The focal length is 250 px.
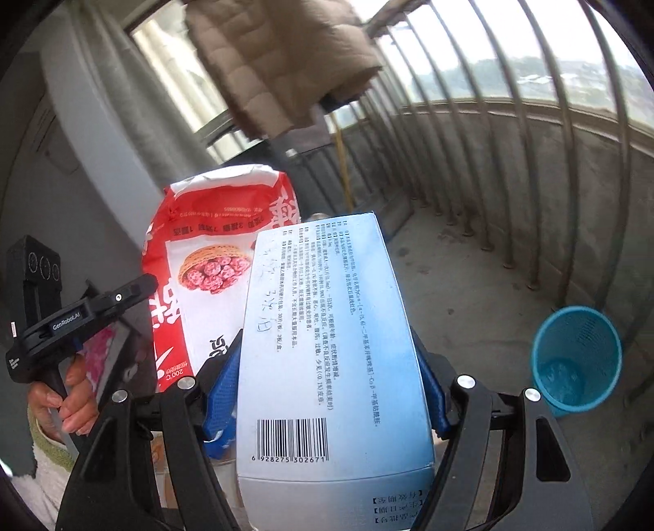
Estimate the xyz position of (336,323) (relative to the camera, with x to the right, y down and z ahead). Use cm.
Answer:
(0.5, 2.3, 10.6)

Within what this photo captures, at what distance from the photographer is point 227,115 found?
1.294 meters

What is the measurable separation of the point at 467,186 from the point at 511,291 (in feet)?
1.531

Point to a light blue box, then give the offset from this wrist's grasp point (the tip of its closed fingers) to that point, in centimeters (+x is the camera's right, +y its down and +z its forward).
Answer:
(327,347), offset (0.0, -0.5, -3.1)

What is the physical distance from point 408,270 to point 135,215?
4.228 ft

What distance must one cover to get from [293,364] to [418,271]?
3.472 feet

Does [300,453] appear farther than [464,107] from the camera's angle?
No

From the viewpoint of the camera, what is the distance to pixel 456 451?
0.049 metres

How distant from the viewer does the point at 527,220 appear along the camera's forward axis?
71.9 centimetres

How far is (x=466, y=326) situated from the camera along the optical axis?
2.443 feet

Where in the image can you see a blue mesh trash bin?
[576, 360]

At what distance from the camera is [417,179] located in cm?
136.0

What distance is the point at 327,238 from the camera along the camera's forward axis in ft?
0.463

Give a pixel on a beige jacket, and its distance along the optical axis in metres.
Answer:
(278, 65), 0.649 metres

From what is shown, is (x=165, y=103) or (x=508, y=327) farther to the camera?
(x=165, y=103)

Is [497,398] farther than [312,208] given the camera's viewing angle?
No

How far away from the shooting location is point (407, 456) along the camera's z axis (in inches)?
2.55

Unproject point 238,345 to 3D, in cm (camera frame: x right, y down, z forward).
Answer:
(-4.0, 3.5, 10.7)

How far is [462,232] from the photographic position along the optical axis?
42.77 inches

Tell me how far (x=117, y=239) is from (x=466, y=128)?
2.351 m
